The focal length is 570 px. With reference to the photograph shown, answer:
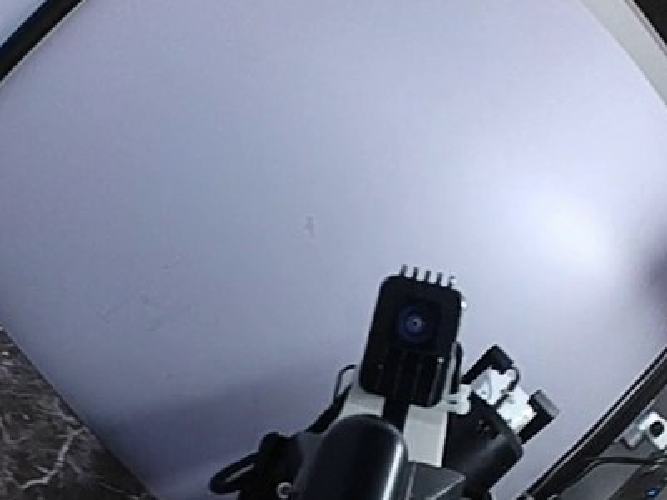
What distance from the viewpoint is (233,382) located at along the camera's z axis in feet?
2.45

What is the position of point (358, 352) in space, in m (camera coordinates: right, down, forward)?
(0.034, 0.138, 0.756)

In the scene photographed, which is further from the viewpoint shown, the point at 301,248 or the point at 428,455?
the point at 301,248

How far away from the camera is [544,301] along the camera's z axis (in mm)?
769

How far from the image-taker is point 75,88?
74.9 cm

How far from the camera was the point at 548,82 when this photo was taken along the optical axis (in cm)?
77.7

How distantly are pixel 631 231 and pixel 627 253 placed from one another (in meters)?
0.03

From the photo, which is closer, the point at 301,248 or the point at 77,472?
the point at 77,472

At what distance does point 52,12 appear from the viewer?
0.73m

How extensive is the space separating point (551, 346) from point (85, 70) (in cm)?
77.8

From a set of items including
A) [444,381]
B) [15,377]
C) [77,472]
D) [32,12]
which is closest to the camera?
[444,381]

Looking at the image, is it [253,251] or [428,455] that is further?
[253,251]

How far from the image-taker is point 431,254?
0.76m

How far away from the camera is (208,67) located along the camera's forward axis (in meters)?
0.76

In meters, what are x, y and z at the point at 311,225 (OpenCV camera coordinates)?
(-0.029, -0.033, 0.758)

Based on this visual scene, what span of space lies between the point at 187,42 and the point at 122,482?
0.60m

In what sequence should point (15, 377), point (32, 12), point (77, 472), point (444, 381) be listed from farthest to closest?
point (32, 12), point (15, 377), point (77, 472), point (444, 381)

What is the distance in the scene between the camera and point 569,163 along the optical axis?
2.546 ft

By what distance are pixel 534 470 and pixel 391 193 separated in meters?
0.45

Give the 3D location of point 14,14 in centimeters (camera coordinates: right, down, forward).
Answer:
(-45.0, -35.2, 68.7)

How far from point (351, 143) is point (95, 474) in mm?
533

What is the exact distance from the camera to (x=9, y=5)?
0.66 meters

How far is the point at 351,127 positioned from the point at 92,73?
1.250 ft
